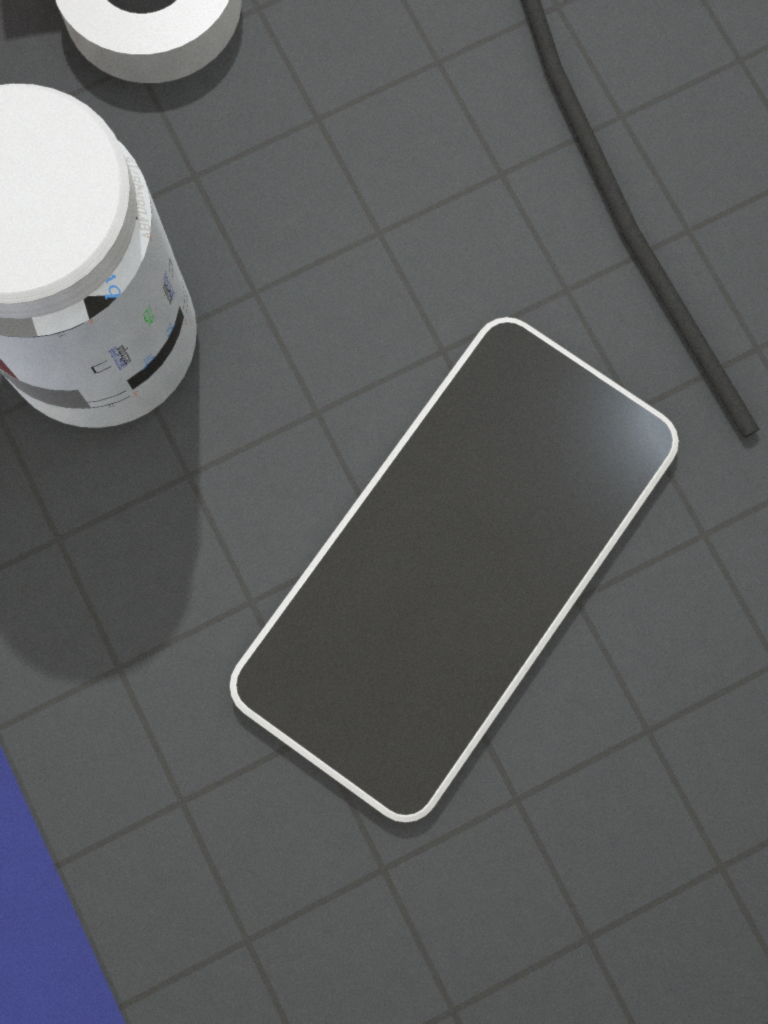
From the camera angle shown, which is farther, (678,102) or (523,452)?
(678,102)

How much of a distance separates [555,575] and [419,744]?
6.6 centimetres

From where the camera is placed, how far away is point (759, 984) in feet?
1.390

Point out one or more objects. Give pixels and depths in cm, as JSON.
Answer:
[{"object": "phone", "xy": [454, 569], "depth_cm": 44.0}]

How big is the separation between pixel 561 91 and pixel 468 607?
6.89 inches

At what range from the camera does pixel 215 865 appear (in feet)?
1.413

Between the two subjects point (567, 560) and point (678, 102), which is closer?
point (567, 560)

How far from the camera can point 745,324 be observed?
464 mm

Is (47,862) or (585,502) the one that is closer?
(585,502)

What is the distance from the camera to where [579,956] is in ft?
1.395

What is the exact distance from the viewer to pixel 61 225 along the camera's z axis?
1.143 ft

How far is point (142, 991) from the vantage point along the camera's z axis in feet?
1.390

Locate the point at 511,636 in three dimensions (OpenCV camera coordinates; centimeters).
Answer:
(3.9, 3.8, 43.6)

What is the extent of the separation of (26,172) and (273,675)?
0.541 ft

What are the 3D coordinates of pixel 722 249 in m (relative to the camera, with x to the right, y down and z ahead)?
(0.110, -0.086, 0.469)

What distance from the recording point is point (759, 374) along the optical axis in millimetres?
461

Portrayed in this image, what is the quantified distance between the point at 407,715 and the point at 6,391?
0.165m

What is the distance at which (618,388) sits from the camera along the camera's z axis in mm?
452
